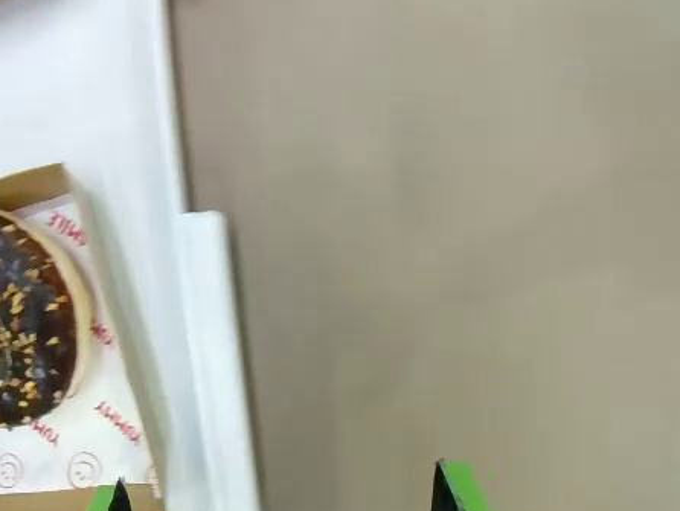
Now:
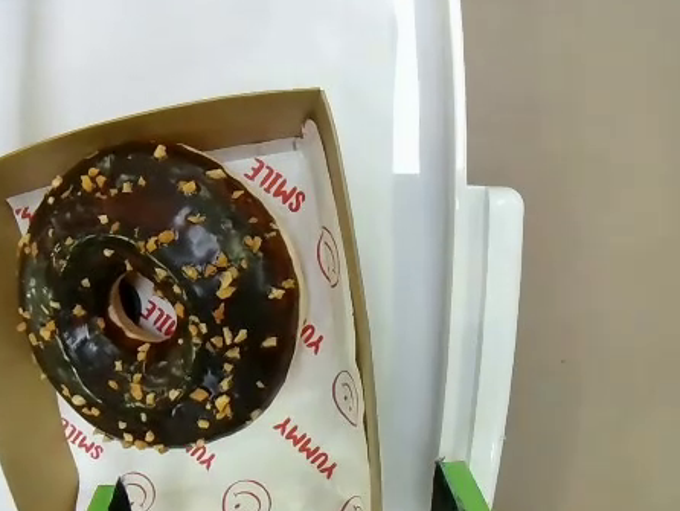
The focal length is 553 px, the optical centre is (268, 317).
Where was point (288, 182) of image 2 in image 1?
[76, 224]
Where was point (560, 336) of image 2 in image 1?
[300, 318]
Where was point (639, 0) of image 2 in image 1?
[350, 25]
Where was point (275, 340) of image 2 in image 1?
[57, 339]
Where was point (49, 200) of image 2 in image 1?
out of view
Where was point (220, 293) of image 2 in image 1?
[12, 310]
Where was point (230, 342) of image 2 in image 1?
[26, 343]
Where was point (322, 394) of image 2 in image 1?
[120, 379]
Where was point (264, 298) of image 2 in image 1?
[43, 311]
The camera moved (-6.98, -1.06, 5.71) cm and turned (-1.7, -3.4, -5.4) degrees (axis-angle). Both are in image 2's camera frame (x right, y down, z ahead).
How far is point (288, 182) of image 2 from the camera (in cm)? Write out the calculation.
In image 1: (76, 224)
Lens distortion: too large to triangulate
Depth by eye ≈ 16.2 cm
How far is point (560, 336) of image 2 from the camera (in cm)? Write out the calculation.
In image 1: (300, 318)
Lens distortion: too large to triangulate
Depth by eye ≈ 16.4 cm
